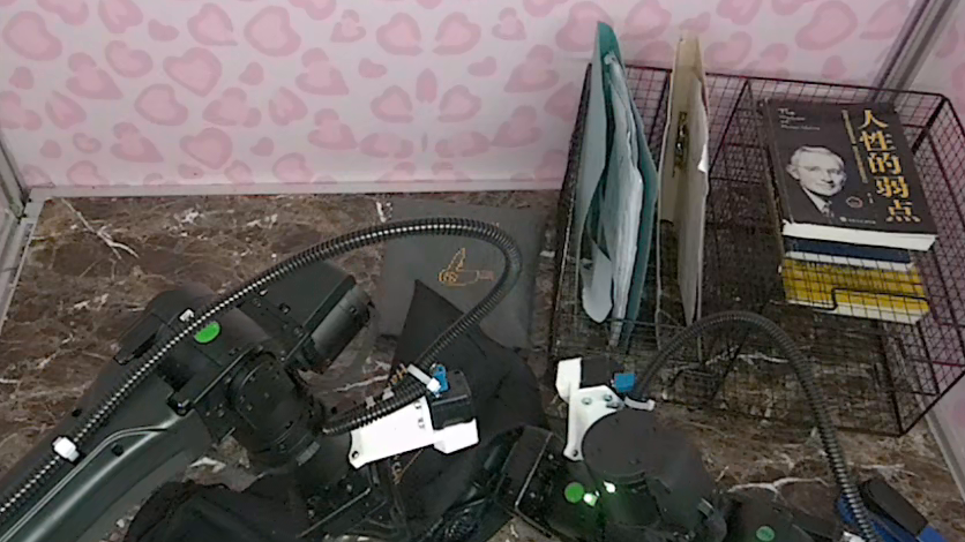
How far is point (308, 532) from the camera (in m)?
0.57
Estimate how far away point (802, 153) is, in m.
0.96
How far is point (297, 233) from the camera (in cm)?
119.9
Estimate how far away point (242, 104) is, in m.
1.17
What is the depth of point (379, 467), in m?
0.59
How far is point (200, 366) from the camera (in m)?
0.47
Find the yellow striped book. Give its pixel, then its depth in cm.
(887, 278), 95.3 cm
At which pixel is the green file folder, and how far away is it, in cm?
(620, 251), 91.9 cm
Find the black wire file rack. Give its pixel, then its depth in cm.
(779, 218), 89.4 cm
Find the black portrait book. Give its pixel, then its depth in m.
(845, 168), 0.940 m
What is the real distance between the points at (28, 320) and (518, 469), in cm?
71.4
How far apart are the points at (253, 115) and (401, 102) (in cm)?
20.2
